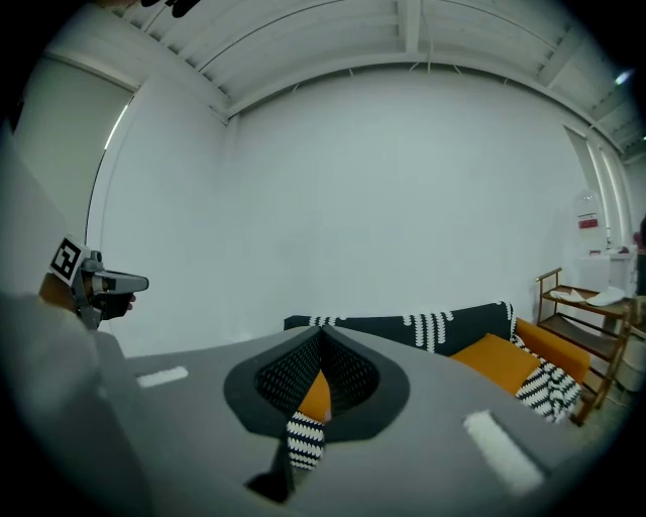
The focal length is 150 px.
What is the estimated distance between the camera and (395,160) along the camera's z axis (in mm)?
844

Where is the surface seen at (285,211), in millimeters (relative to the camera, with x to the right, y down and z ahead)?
(-290, -304, 1077)

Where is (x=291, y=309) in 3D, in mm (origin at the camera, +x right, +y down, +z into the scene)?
(-247, 418, 1070)

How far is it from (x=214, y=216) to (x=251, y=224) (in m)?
0.391

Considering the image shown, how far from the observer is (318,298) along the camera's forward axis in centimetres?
100.7

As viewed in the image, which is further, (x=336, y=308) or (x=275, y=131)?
(x=275, y=131)

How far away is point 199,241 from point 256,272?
540 mm

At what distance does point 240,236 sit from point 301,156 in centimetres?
82.5

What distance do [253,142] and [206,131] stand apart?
0.514 metres

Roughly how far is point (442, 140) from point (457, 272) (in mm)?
875

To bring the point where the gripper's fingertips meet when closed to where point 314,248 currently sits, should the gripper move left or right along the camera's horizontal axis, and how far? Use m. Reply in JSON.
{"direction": "left", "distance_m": 0.061}

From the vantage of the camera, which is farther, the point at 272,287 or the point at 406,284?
the point at 272,287

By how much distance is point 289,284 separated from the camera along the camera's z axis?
1072 millimetres

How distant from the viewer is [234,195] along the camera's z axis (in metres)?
1.229

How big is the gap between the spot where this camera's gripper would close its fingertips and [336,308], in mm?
923

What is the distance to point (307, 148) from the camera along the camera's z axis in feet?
3.351

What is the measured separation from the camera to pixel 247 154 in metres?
1.195

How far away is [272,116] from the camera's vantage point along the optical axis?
1127 mm

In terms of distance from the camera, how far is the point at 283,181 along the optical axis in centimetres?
108.2

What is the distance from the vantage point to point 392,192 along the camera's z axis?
0.859 meters

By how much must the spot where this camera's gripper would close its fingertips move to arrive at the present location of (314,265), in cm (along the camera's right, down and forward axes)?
(-6.1, 2.8, 90.7)

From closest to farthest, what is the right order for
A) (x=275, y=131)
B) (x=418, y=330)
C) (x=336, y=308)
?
(x=418, y=330) < (x=336, y=308) < (x=275, y=131)

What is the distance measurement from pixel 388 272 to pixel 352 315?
35.9 cm

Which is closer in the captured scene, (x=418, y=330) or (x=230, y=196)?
(x=418, y=330)

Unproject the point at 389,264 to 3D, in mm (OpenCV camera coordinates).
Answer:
(389, 67, 875)

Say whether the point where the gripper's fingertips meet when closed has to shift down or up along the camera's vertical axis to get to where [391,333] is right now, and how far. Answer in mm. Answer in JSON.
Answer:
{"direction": "down", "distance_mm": 423}

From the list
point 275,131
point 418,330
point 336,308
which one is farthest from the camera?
point 275,131
